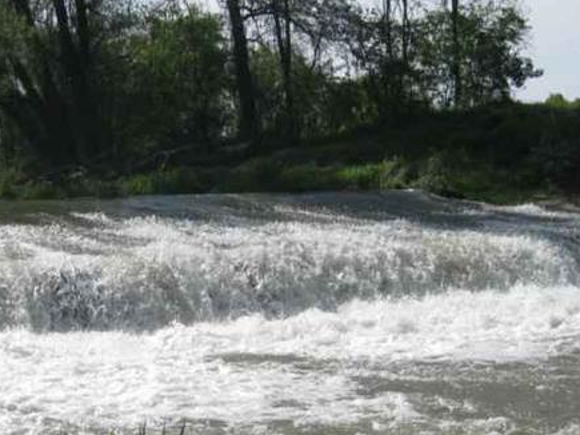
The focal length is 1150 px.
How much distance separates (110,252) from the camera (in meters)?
14.3

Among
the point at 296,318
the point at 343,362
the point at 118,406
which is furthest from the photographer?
the point at 296,318

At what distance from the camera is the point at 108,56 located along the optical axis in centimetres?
2752

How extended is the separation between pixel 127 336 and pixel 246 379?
2551 mm

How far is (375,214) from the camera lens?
18917 millimetres

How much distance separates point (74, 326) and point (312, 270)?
3.24 m

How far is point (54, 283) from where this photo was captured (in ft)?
42.1

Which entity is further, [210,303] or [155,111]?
[155,111]

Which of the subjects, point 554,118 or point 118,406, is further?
point 554,118

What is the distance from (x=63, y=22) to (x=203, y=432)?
63.4 ft

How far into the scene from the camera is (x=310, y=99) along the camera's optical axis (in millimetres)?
29766

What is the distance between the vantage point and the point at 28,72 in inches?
1029

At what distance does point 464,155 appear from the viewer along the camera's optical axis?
81.4ft

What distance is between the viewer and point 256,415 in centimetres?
855

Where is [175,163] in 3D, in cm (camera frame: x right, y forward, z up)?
(-270, 2703, 126)

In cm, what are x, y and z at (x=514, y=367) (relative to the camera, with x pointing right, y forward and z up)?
(202, 1044, -136)

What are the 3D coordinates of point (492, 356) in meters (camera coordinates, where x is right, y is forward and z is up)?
(1.92, 10.99, -1.33)

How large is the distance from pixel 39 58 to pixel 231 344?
15.7 metres

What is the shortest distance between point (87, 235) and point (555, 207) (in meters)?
8.89

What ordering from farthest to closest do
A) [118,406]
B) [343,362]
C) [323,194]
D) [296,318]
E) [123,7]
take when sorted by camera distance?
[123,7] > [323,194] > [296,318] > [343,362] > [118,406]

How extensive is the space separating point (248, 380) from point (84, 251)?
5170 millimetres

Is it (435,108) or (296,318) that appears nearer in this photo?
(296,318)

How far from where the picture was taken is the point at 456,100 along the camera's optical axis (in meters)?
30.2
